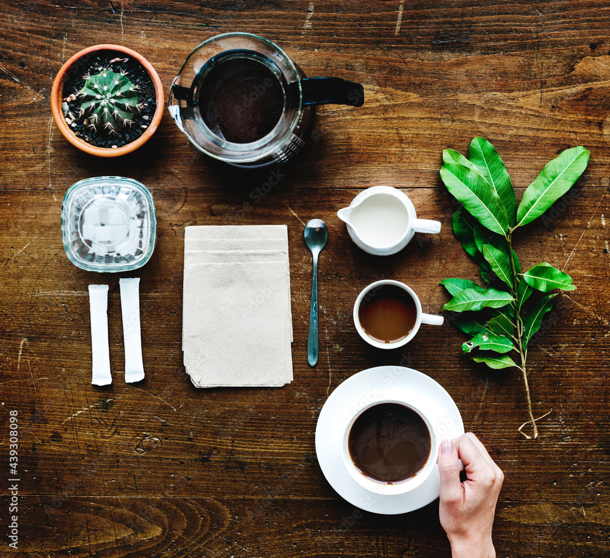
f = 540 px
Prompt: Could you tell me whether the glass coffee carafe would fit into a gap 7 cm wide?
Response: No

Prompt: The white saucer — how wide is it in reality? Roughly is fine.
Response: About 14 cm, judging by the image.

Prompt: How wide do my fingers need to spread to hold the paper napkin? Roughly is fine.
Response: Around 11 cm, I'd say.

Prompt: What is the maximum extent of the metal spoon? Roughly is fine.
Response: close to 15 cm

Prompt: Do you know how wide the terracotta pot is? Roughly is fine.
Response: Around 11 cm across.

Prompt: Before I go further, how long is the glass coffee carafe? Roughly is fine.
Response: 18 cm end to end.

